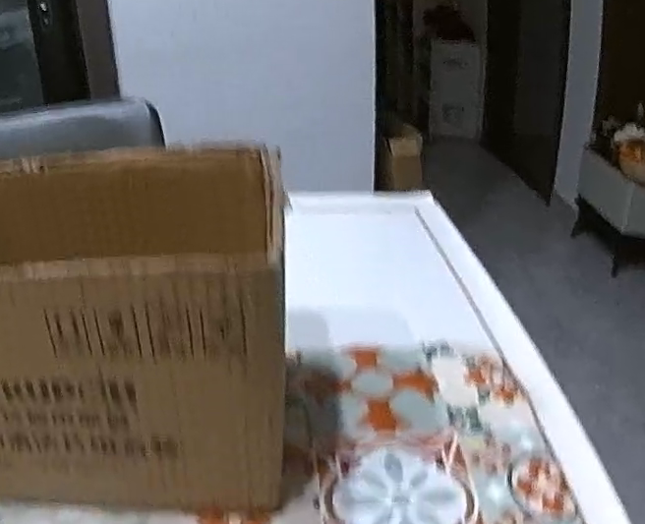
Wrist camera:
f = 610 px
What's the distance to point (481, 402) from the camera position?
roughly 385 millimeters
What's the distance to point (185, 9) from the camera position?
roughly 1264 millimeters
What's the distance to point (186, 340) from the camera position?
roughly 233 millimeters
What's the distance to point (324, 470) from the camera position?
roughly 327 millimeters
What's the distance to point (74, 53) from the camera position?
roughly 1339 millimeters
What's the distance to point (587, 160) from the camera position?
roughly 2305 millimeters
